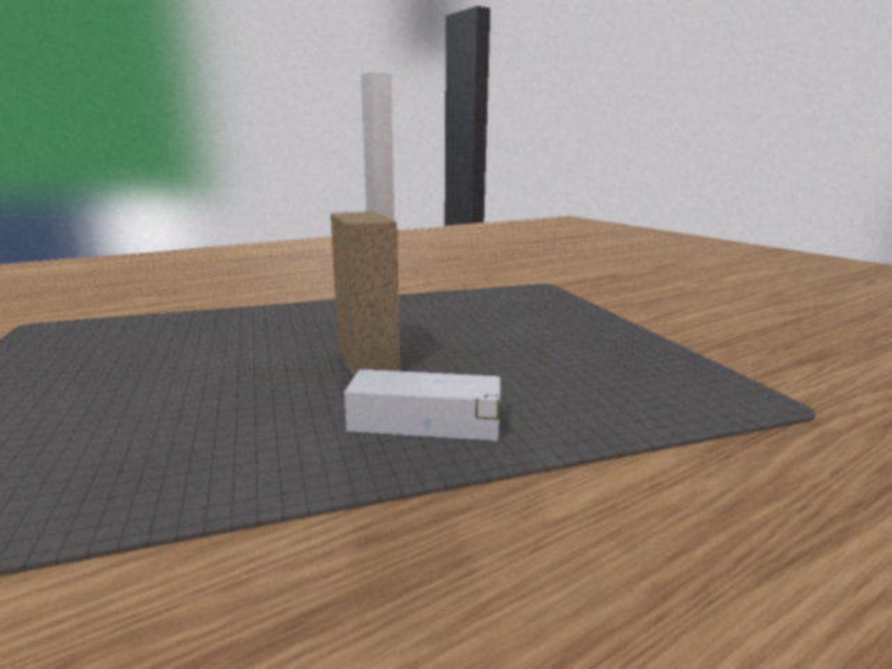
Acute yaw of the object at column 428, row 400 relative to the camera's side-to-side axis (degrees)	6°
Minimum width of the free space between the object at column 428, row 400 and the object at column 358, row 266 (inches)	1.6 in
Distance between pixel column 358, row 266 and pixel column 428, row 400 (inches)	4.2 in
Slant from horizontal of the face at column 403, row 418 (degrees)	90°
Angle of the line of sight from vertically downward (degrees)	71°
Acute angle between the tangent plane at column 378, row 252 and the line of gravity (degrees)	0°
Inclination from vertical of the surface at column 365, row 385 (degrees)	89°
